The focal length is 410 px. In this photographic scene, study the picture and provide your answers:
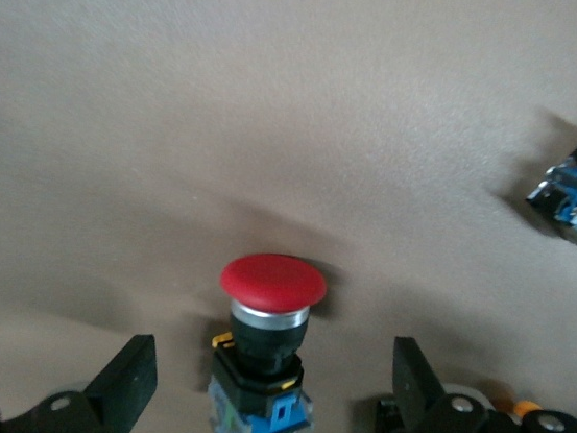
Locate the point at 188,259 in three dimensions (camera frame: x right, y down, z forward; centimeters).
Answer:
(-4.0, 1.7, 16.4)

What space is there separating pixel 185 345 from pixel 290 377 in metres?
0.05

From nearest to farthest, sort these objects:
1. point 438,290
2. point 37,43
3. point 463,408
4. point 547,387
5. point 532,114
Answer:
1. point 463,408
2. point 37,43
3. point 532,114
4. point 438,290
5. point 547,387

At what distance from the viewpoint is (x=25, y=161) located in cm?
14.6

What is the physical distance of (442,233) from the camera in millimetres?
170

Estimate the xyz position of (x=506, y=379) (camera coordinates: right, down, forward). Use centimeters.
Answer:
(11.0, 8.2, 20.0)

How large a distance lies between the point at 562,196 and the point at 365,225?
3.09 inches

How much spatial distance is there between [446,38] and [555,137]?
0.06 m

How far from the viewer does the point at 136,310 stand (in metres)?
0.17

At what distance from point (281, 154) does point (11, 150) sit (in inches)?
3.76

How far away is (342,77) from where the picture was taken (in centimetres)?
14.5

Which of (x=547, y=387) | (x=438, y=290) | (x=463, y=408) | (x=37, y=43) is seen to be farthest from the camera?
(x=547, y=387)

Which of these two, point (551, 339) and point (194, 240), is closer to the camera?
point (194, 240)

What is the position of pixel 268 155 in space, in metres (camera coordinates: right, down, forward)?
(-0.007, -0.023, 0.153)

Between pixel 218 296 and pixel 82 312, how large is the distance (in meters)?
0.06

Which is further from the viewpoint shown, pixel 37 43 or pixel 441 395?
pixel 37 43

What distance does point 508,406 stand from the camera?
0.20 m

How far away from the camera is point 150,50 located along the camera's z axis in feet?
0.45

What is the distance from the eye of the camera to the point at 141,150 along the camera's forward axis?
5.83 inches

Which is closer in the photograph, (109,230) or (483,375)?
(109,230)

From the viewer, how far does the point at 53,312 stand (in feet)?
0.55

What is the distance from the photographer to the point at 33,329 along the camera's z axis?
0.17 meters

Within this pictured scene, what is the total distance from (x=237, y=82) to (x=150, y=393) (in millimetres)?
116
